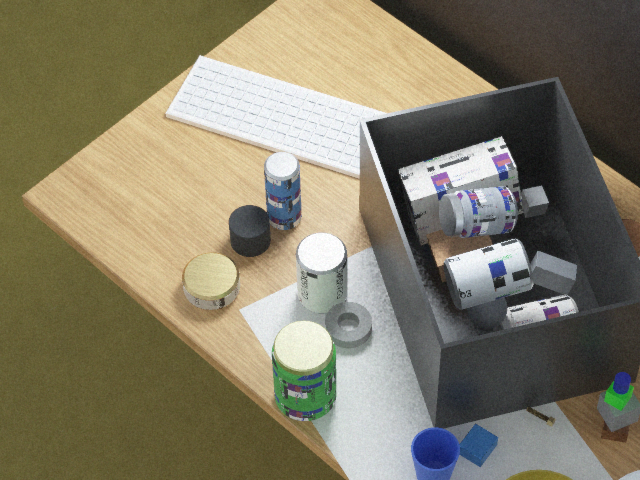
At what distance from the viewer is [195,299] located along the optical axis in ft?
8.627

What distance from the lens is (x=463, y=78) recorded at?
289.7 centimetres

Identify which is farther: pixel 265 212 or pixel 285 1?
pixel 285 1

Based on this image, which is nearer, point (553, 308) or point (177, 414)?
point (553, 308)

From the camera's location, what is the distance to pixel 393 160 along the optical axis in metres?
2.658

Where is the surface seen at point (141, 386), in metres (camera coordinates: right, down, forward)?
(-0.354, 0.291, 3.553)

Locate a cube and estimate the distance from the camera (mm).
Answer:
(618,398), 2443 mm

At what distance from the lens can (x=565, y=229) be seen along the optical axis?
271.8cm

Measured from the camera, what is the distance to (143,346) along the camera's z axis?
3.607 metres

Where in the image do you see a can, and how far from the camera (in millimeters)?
(321, 272), 2552 millimeters

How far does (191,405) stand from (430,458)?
1115mm

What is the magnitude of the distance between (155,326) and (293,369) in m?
1.243

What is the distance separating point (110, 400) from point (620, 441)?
1.324m

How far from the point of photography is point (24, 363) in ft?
11.772

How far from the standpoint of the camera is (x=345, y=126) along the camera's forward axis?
2.822 meters

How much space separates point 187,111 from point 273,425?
87.3 centimetres

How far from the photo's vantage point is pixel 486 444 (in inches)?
97.78

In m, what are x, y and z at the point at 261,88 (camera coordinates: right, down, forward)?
(-0.094, -0.243, 2.873)
